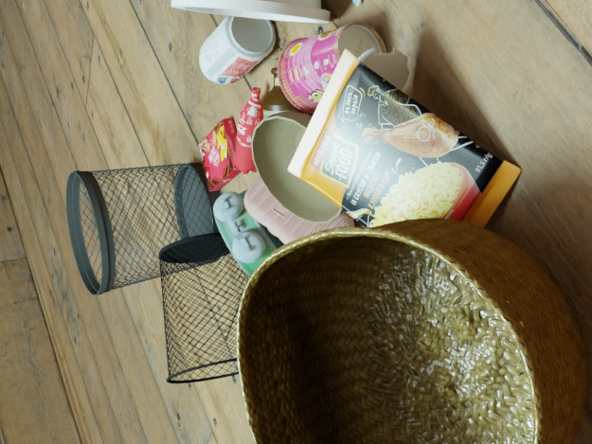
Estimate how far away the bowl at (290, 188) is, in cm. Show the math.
Opposite edges: (277, 113), (314, 223)
Physical size ≈ 14.5 cm
Size in pixels = √((314 − 277)² + (223 − 113)²) = 116 px
Focal length ≈ 870 px
Depth = focal length × physical size / size in pixels = 870 × 14.5 / 116 = 108.8 cm
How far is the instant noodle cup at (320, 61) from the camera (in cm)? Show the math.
Opposite edges: (284, 97), (368, 25)
Physical size ≈ 12.9 cm
Size in pixels = √((368 − 284)² + (97 − 25)²) = 111 px
Depth = focal length × physical size / size in pixels = 870 × 12.9 / 111 = 101.1 cm
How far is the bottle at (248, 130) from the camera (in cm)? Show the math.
Opposite edges: (254, 87), (241, 173)
Physical size ≈ 13.2 cm
Size in pixels = √((254 − 241)² + (173 − 87)²) = 87 px
Depth = focal length × physical size / size in pixels = 870 × 13.2 / 87 = 132.0 cm
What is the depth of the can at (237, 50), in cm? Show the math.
Opposite edges: (208, 80), (268, 20)
Physical size ≈ 12.4 cm
Size in pixels = √((268 − 208)² + (80 − 20)²) = 85 px
Depth = focal length × physical size / size in pixels = 870 × 12.4 / 85 = 126.9 cm
